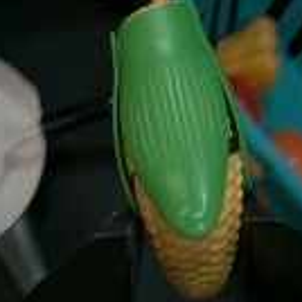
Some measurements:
Please determine how far apart pixel x=59, y=251 and pixel x=97, y=154 are. Measure in cm. Number only.
7.0
Please determine how far apart pixel x=276, y=114 and pixel x=285, y=109 are. Measure in cm. Number only.
1.0
Next: depth of pixel x=285, y=109 minus depth of pixel x=59, y=251. Measure in cm. Number only.
4.5
Depth of pixel x=102, y=131 from the viewer (cm)? Number only.
32.1
Along the viewing direction, how far away is pixel x=276, y=114 (cm)? Number only.
33.5
How far off is pixel x=97, y=154 from whoever took this picture (cm)? Number only.
31.6
